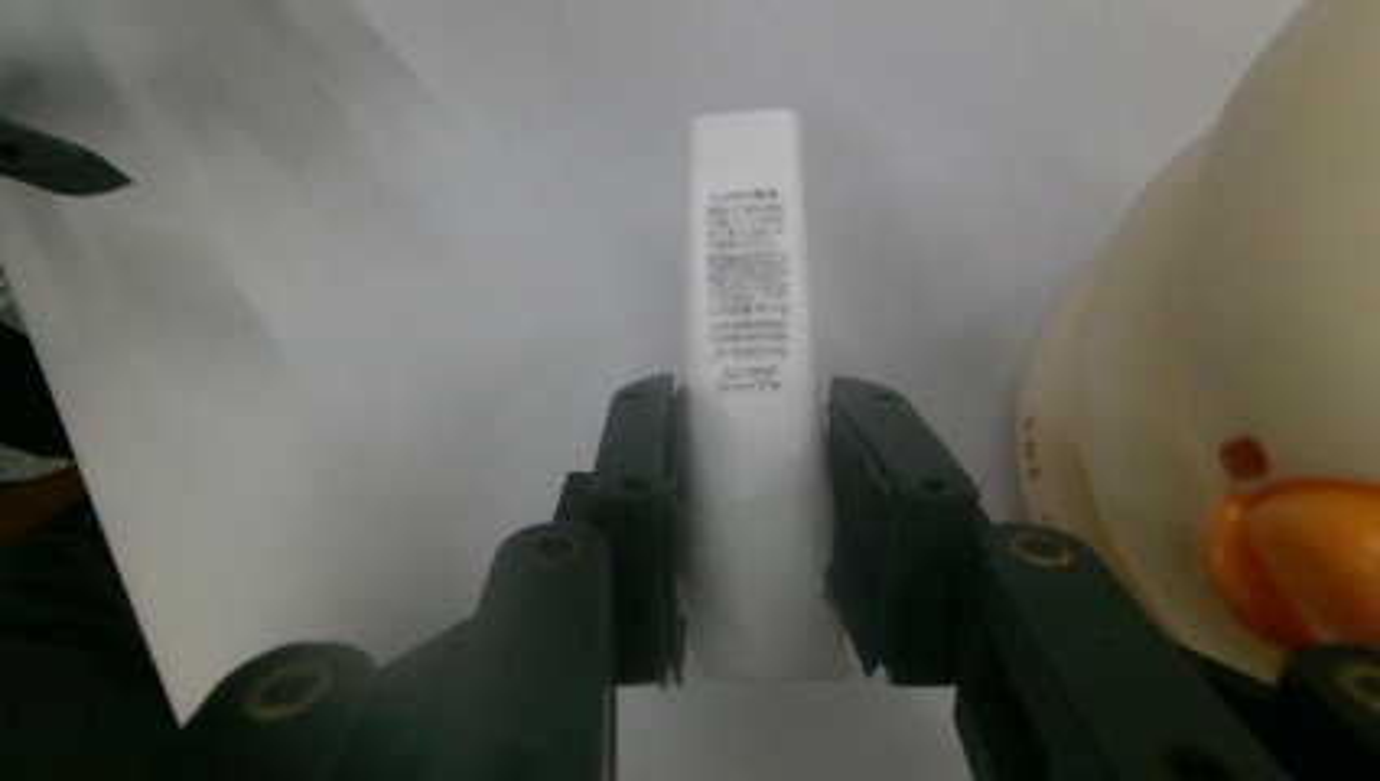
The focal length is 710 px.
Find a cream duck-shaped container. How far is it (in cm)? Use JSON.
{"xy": [1199, 411], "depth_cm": 7.2}
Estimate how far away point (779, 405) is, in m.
0.083
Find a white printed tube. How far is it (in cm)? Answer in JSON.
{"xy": [759, 502], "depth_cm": 8.2}
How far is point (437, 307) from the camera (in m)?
0.182
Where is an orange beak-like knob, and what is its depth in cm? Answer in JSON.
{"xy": [1290, 538], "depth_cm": 6.1}
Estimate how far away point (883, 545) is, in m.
0.070
